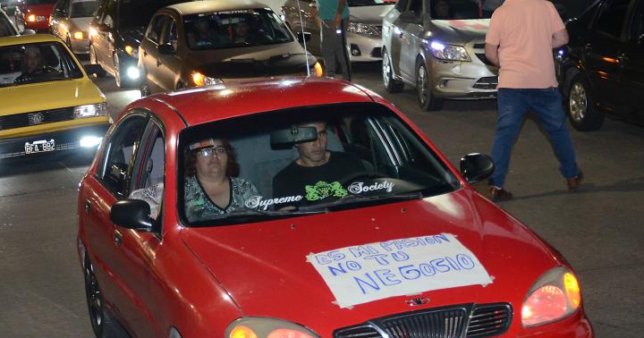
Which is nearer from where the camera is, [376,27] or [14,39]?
[14,39]

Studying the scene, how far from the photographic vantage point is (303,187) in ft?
19.7

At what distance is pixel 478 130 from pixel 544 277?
30.2 feet

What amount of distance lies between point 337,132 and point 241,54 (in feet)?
29.8

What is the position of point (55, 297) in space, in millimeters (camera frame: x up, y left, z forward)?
(-896, 1865, 8373)

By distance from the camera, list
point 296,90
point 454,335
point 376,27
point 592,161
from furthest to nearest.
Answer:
1. point 376,27
2. point 592,161
3. point 296,90
4. point 454,335

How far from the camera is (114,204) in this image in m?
5.96

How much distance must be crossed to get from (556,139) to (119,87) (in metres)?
12.0

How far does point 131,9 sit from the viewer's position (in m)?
20.7

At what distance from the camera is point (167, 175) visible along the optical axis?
5.85 metres

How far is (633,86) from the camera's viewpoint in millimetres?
12172

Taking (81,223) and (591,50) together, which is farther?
(591,50)

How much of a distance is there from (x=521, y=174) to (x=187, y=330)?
22.7 ft

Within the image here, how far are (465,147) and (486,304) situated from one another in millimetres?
8348

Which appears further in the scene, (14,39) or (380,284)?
(14,39)

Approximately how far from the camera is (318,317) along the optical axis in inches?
187

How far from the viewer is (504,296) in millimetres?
4923

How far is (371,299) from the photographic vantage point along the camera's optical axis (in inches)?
190

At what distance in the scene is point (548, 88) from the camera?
32.8 ft

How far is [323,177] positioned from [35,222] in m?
5.53

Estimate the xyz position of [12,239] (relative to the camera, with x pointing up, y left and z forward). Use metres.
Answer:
(-0.61, 2.68, 10.35)

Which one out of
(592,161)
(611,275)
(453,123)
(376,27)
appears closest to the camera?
(611,275)

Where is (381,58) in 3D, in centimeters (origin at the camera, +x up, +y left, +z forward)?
(175, -94, 1918)
